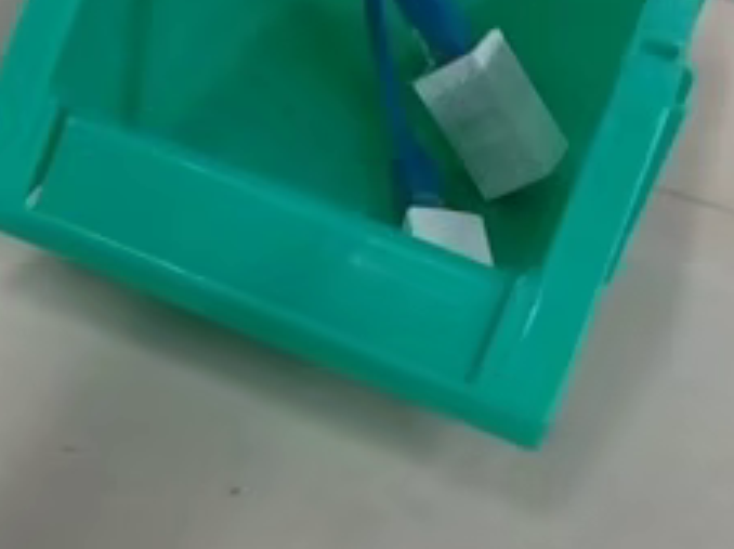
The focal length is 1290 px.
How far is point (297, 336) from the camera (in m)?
0.232
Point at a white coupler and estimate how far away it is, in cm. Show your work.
Location: (488, 118)
Edges: (457, 60), (535, 184)
Span in the image = √((535 − 457)² + (184 − 60)²) = 146 px
True span ≈ 3.5 cm
Distance = focal length × true span / span in the image = 1290 × 3.5 / 146 = 30.9 cm
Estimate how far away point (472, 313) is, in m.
0.227
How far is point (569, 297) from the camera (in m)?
0.218
